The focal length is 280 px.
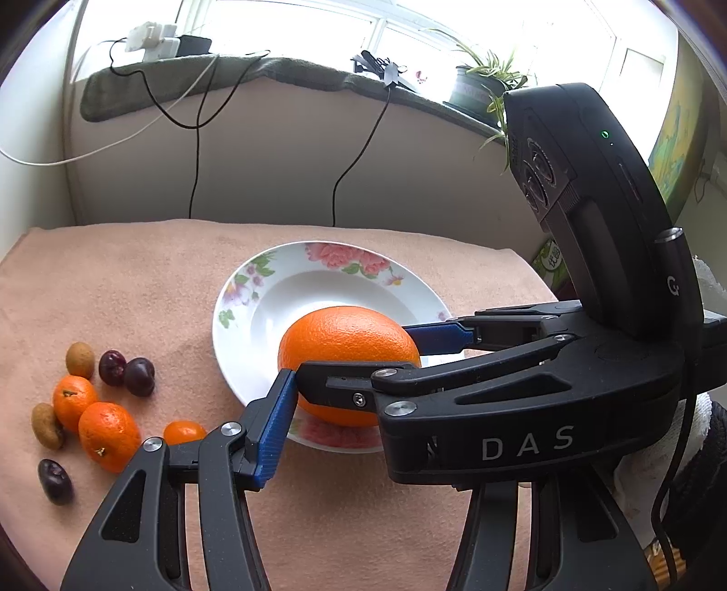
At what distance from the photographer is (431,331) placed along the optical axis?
6.00 inches

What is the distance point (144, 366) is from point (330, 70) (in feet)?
1.357

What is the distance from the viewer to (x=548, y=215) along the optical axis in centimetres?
9.2

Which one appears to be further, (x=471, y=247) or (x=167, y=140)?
(x=471, y=247)

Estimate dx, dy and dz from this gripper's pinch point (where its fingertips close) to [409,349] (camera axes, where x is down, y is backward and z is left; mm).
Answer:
(-12, -1, -25)

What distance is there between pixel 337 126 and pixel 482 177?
0.320 metres

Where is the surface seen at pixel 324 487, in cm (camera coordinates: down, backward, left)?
(10.5, -13.2, 1.9)

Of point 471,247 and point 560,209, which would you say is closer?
point 560,209

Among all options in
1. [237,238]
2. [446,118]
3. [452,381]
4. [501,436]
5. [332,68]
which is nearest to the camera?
[501,436]

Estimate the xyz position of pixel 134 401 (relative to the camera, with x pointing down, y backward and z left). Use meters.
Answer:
(0.064, -0.128, 0.144)

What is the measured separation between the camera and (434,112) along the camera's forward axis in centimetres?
37.6

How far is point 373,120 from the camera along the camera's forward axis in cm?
36.4

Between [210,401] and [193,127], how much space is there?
0.317m

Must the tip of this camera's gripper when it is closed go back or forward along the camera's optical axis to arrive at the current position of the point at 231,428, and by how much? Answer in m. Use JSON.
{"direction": "back", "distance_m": 0.056}

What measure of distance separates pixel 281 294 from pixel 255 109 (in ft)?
0.947

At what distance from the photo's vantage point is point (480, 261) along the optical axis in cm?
38.8

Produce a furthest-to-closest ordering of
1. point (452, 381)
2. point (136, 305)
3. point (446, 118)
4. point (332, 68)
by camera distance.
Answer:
point (446, 118) > point (332, 68) > point (136, 305) > point (452, 381)

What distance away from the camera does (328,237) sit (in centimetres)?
31.0

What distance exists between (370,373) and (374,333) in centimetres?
3.6

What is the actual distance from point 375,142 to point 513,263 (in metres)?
0.309

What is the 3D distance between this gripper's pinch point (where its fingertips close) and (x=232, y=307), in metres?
0.099

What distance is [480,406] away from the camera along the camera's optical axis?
5.3 cm

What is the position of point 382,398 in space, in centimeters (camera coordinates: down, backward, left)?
(2.6, -7.3, -0.7)

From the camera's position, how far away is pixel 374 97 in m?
0.338

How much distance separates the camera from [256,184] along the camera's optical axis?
38.2cm

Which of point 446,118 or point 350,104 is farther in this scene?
point 446,118

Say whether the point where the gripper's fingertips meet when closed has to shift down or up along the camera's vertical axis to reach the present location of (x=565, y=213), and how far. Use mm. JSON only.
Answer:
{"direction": "up", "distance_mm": 64}
